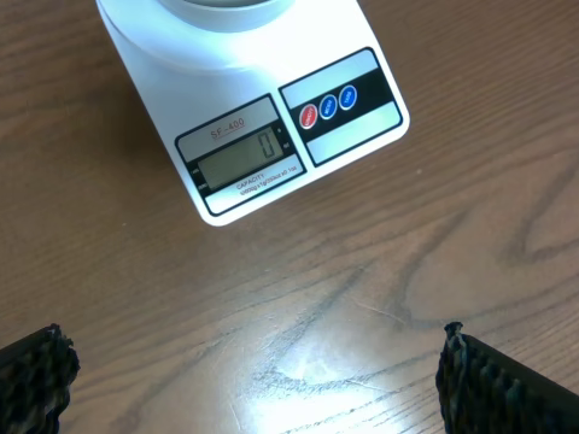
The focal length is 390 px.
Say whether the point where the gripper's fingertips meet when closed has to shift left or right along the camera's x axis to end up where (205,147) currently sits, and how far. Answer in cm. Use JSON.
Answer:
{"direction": "left", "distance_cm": 4.4}

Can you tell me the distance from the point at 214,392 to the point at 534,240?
24.5 centimetres

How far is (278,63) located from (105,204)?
144 millimetres

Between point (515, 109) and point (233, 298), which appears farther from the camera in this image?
point (515, 109)

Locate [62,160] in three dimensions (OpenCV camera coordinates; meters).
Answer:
(-0.151, -0.037, 0.248)

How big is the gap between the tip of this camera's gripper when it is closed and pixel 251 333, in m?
0.170

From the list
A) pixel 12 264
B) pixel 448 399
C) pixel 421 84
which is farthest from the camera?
pixel 421 84

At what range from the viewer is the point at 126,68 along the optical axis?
256 mm

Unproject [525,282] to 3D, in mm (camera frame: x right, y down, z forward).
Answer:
(164, 46, 284)

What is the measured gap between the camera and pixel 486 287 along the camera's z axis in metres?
0.280

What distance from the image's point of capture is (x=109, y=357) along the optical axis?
24.6cm

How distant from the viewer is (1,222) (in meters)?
0.241

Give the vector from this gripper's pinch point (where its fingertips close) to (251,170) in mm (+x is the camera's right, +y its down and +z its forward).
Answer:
(-16, -63, 152)

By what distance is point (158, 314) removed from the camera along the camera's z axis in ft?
0.824

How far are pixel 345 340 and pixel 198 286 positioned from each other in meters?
0.105

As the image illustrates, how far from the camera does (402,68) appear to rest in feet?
0.921

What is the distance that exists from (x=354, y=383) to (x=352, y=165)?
0.483ft

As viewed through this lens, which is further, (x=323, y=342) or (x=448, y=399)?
(x=323, y=342)

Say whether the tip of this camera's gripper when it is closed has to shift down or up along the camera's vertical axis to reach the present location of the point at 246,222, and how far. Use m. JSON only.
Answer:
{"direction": "up", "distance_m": 0.030}

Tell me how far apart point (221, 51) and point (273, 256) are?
5.20 inches

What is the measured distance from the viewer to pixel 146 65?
23.5 centimetres

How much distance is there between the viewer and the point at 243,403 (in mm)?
255

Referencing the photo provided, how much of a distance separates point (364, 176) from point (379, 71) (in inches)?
2.70

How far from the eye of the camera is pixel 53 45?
0.822 ft

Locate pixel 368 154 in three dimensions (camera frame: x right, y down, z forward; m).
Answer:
(0.054, -0.043, 0.274)

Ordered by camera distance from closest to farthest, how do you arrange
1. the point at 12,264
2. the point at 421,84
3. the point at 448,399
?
the point at 448,399
the point at 12,264
the point at 421,84

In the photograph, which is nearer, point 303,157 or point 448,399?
point 448,399
